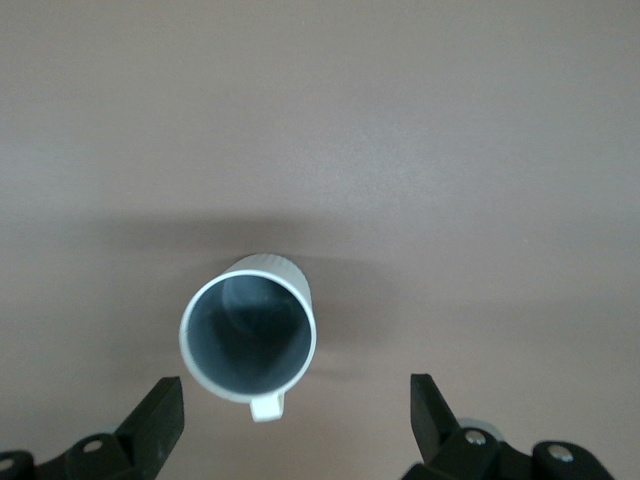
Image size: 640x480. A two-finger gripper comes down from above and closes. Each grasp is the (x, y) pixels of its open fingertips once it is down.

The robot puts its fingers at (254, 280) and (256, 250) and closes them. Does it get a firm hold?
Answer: Yes

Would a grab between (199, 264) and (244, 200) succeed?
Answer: No

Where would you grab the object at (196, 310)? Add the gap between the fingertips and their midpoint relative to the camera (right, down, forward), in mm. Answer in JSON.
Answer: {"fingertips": [[226, 256], [318, 353]], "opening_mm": 90, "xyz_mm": [-33, 43, 258]}

